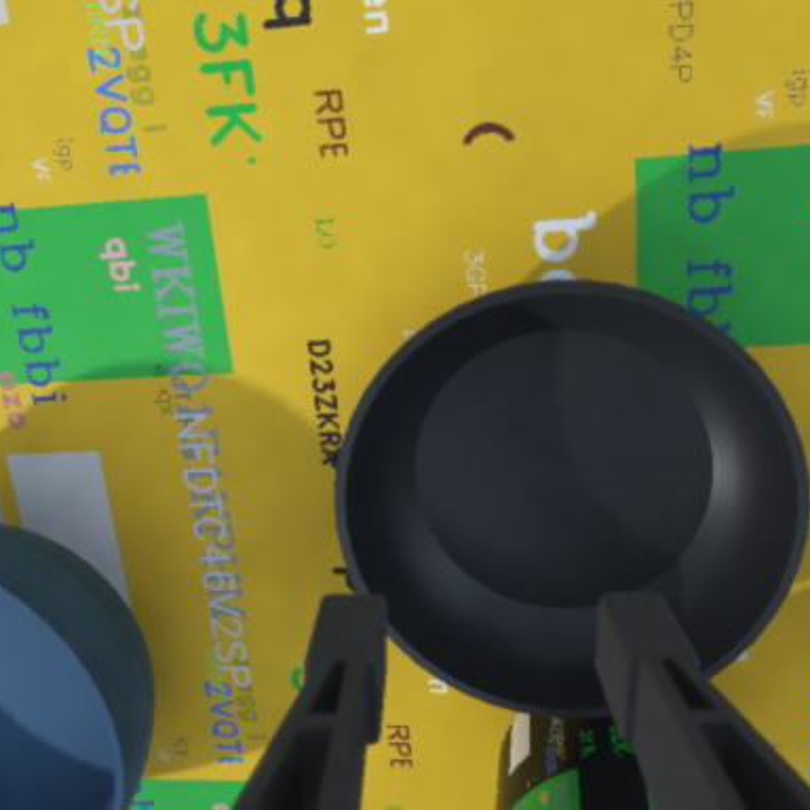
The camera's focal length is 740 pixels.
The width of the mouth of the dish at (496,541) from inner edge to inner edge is 10.0 centimeters.
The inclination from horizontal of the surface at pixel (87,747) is 0°.
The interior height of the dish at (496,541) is 2.6 centimeters.
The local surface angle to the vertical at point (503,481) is 90°.
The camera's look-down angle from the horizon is 72°.
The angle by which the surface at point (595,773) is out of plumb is 0°.
